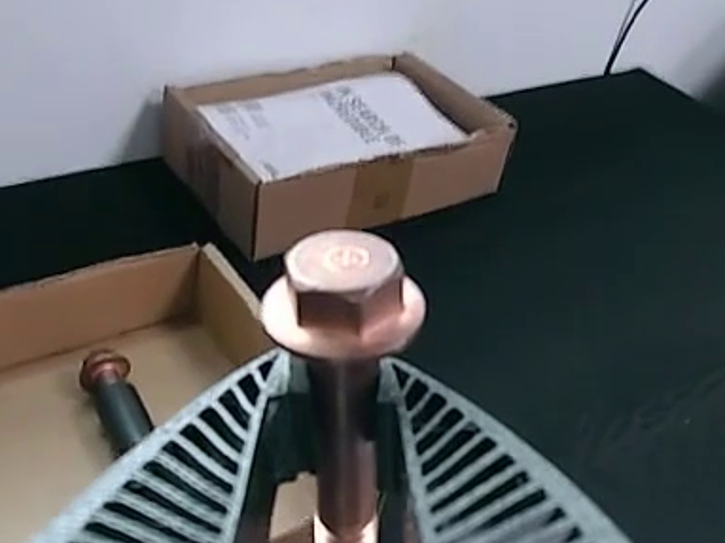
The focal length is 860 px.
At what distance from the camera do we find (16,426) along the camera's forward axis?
1.095 ft

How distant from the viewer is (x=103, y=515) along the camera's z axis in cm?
9.5

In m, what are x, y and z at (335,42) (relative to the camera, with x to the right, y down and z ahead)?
(-0.016, -0.140, 0.523)

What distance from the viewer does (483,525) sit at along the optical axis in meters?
0.09

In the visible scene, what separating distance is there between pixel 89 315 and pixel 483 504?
0.30m

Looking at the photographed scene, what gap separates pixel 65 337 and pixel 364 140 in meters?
0.20

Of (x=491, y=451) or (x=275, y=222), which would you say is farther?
(x=275, y=222)

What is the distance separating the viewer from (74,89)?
458 mm

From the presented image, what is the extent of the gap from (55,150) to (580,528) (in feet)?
1.42

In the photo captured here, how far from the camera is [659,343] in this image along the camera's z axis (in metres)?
0.46

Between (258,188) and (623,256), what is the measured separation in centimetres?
23.3

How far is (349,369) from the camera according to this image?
0.10 meters

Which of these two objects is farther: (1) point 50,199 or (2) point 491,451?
(1) point 50,199

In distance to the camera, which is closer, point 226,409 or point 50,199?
point 226,409

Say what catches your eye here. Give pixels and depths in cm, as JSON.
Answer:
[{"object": "copper bolt", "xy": [351, 313], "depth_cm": 10.1}]

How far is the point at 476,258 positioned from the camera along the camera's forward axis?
1.582 feet

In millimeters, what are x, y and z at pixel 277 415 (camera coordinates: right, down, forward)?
(-11, 18, 111)

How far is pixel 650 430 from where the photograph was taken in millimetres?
405
